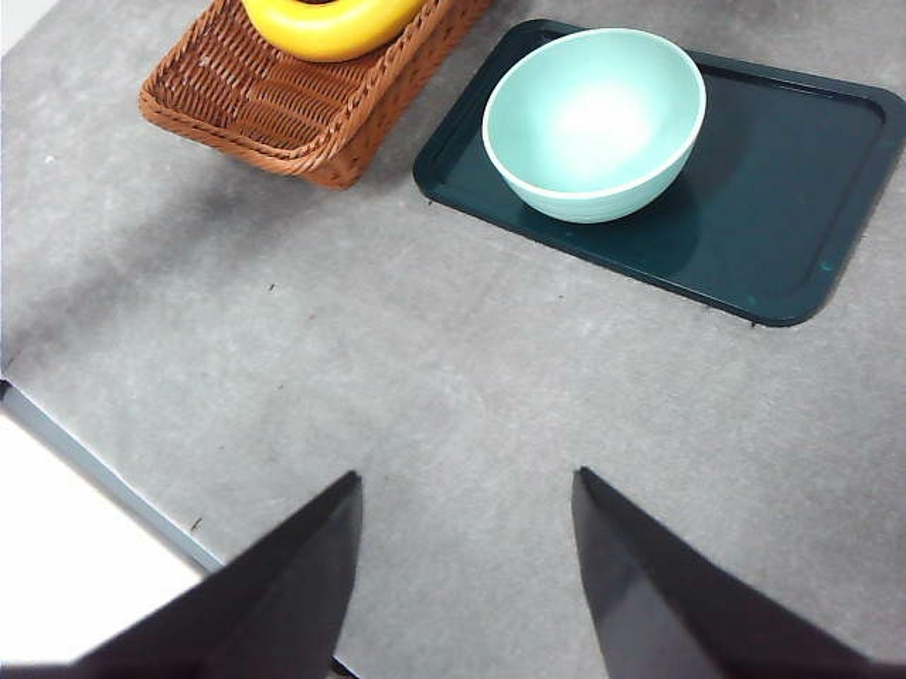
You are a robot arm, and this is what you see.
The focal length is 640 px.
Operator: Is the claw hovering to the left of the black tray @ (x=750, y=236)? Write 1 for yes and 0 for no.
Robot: 1
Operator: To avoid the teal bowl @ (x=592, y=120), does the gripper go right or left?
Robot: Left
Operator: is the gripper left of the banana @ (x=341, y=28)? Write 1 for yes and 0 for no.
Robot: 0
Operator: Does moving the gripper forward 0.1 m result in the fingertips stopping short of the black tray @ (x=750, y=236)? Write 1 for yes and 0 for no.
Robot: 1
